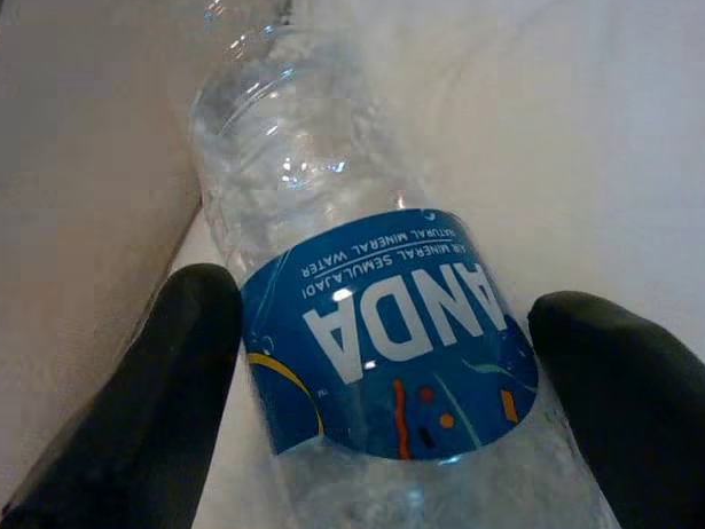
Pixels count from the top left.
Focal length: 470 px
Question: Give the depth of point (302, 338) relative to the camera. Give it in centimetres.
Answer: 8.4 centimetres, roughly.

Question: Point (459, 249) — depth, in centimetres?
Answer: About 9.2 centimetres.

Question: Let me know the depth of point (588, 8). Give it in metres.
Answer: That's 0.155 metres.

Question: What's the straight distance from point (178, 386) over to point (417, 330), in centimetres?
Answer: 3.8 centimetres

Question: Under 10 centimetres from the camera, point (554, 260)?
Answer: No.

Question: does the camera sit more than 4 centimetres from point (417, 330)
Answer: Yes.

